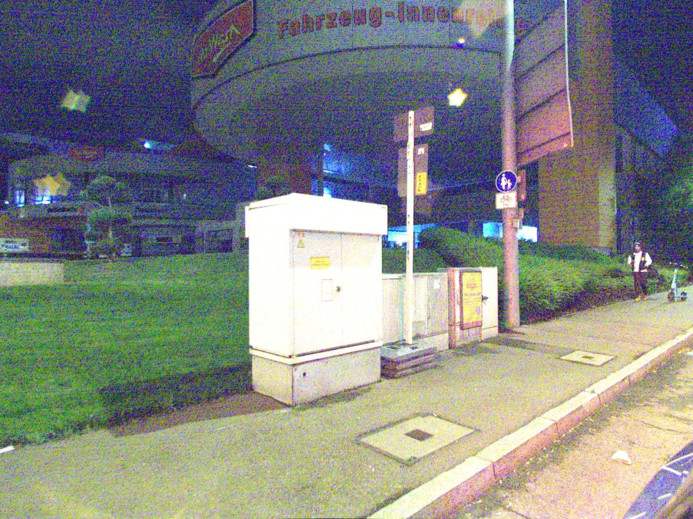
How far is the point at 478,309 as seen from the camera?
711cm

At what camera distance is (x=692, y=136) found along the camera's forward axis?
30389mm

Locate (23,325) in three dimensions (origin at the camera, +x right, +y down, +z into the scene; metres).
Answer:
(-3.81, 0.75, 4.94)

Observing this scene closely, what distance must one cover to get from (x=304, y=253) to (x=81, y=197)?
34.9 feet

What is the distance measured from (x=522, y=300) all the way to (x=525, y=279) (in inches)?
18.2

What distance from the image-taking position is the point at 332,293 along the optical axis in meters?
4.27

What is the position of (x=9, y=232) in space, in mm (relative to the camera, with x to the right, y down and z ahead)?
(-42012, -3246, 51986)

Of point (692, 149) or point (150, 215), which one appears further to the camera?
point (150, 215)

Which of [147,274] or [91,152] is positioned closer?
[147,274]

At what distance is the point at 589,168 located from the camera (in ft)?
81.3

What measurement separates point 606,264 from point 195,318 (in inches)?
669

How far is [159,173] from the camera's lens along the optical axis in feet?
158

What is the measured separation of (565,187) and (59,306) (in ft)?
86.9

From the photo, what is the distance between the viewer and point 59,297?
19.6 ft

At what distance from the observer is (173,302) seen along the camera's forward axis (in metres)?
6.93

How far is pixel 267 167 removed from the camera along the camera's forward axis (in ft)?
156

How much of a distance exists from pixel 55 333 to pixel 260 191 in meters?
8.87

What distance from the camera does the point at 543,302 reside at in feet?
30.4

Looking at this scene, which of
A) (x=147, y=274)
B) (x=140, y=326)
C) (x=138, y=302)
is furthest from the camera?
(x=147, y=274)

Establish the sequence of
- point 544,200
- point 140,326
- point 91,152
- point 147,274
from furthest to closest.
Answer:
point 91,152
point 544,200
point 147,274
point 140,326

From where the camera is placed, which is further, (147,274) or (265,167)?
(265,167)

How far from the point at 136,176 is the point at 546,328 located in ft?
186

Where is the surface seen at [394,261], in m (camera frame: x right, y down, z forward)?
(1.46, 0.07, 13.20)
